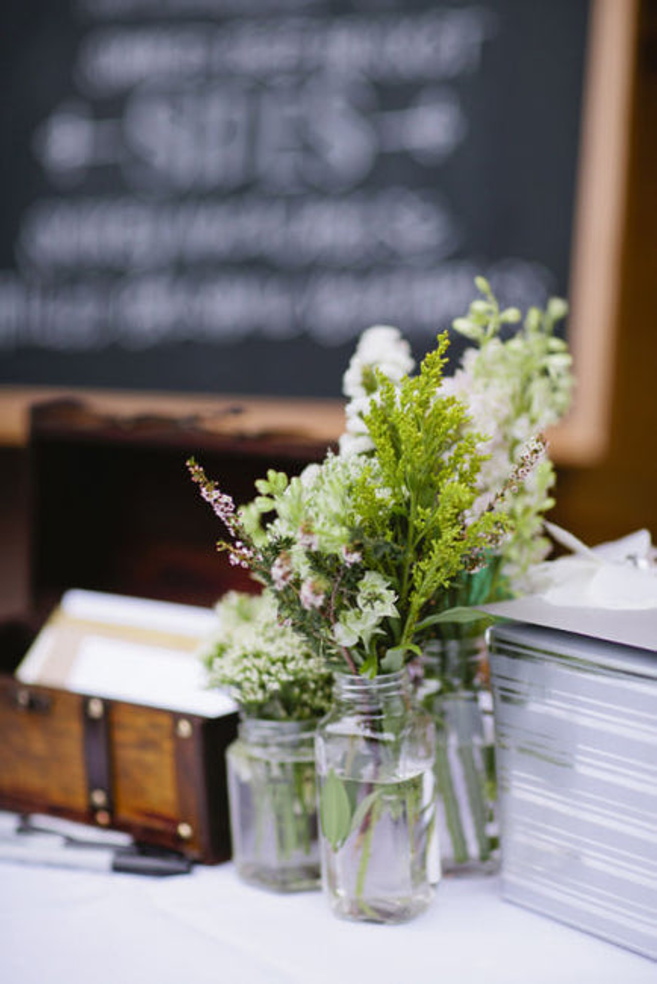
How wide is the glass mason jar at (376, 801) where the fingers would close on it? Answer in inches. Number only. 2.4
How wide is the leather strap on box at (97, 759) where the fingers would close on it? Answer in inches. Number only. 0.6
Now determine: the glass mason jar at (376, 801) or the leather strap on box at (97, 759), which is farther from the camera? leather strap on box
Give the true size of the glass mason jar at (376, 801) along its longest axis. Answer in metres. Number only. 0.129
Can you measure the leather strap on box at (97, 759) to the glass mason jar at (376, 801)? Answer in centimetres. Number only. 23.8
